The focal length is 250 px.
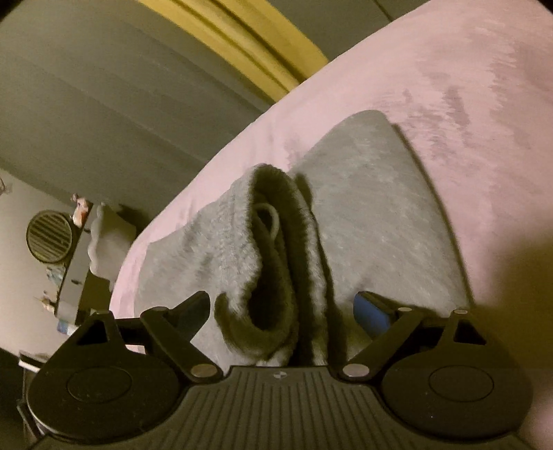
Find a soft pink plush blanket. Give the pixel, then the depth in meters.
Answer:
[467, 87], 0.145 meters

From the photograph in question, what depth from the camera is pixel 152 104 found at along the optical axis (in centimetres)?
97.7

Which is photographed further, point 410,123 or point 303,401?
point 410,123

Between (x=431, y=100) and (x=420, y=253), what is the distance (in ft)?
0.477

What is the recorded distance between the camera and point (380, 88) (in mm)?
225

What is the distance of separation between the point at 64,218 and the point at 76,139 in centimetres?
100.3

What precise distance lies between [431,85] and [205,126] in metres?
1.138

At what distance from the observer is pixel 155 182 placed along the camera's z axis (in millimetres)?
1448

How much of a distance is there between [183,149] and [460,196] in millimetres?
1332

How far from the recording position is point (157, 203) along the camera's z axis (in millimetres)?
1626

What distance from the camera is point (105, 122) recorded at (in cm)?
101.9

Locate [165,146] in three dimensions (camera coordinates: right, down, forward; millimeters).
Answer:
(-608, -455, 1211)

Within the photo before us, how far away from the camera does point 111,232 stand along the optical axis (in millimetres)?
1465

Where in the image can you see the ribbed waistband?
[273,249]

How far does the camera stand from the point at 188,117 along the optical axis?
106.9 cm

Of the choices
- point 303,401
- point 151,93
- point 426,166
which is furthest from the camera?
point 151,93

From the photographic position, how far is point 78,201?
161.9cm

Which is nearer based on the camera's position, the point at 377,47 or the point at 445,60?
the point at 445,60

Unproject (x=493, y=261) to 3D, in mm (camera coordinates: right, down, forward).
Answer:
(117, 16, 104)
